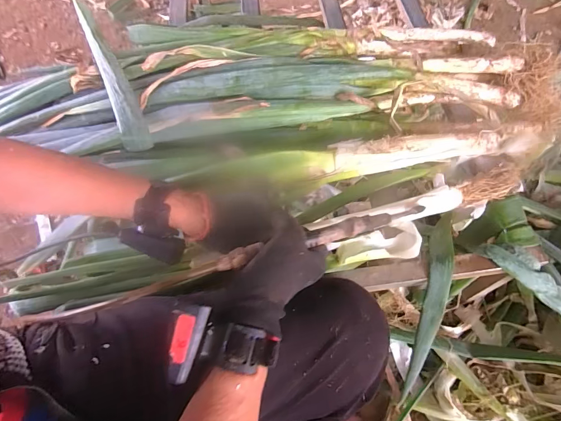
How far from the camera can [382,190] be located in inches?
20.06

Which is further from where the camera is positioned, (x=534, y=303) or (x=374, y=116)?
(x=534, y=303)

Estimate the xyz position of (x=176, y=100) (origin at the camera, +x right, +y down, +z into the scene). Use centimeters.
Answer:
(-14.8, -16.0, 51.2)

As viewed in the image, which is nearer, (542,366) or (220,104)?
(220,104)

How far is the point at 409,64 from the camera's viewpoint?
55.3 centimetres

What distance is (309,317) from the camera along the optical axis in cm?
35.5

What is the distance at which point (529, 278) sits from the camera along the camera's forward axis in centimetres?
42.9

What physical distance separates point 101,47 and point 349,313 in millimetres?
535

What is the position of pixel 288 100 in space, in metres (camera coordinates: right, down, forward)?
(0.015, -0.170, 0.525)

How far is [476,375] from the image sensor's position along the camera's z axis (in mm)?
601

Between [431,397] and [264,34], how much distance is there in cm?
73.8

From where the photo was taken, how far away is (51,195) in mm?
369

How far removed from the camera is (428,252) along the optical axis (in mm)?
461

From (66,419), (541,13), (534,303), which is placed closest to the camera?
(66,419)

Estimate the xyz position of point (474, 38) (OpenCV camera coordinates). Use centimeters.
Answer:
(37.2, -33.0, 61.6)

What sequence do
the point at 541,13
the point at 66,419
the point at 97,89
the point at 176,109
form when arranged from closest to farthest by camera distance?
the point at 66,419
the point at 176,109
the point at 97,89
the point at 541,13

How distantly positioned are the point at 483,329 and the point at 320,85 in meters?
0.563

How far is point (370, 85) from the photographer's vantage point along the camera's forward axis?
542 millimetres

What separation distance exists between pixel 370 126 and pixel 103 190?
15.48 inches

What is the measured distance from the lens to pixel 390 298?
26.93 inches

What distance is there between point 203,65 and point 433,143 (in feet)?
1.212

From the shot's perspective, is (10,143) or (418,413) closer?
(10,143)

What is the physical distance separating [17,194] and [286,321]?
295 millimetres
